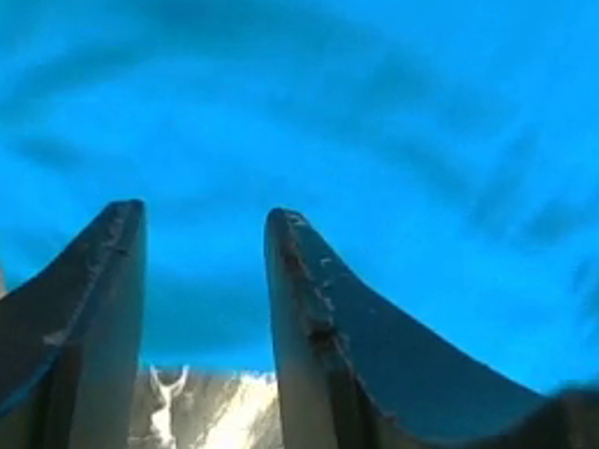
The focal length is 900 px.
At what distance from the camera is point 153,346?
24.2cm

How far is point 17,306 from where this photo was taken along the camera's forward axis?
95 millimetres

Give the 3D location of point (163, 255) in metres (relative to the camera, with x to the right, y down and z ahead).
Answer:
(-0.034, 0.008, 0.225)

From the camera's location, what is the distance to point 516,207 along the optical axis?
237 mm

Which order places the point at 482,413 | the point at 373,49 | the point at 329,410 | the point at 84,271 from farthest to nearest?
the point at 373,49 → the point at 84,271 → the point at 329,410 → the point at 482,413

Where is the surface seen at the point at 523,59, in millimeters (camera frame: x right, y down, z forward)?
(52, -39, 211)

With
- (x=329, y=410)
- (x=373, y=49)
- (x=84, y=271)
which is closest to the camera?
(x=329, y=410)

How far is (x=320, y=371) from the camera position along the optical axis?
0.084 metres

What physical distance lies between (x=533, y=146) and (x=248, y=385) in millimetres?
105

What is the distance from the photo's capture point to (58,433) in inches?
2.72

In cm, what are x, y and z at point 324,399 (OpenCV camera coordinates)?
(0.2, 1.5, 7.9)

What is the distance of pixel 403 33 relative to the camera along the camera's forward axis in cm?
20.1

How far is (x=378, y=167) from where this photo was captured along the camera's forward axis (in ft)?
0.724

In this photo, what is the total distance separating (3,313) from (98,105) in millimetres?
109

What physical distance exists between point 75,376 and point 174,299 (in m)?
0.156

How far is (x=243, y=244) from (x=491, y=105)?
6.9cm

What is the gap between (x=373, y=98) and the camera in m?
0.210

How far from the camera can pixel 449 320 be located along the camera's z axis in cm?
25.5

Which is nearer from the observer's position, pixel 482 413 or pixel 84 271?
pixel 482 413

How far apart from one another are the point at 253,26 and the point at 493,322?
0.378 ft

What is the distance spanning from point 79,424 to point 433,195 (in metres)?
0.162
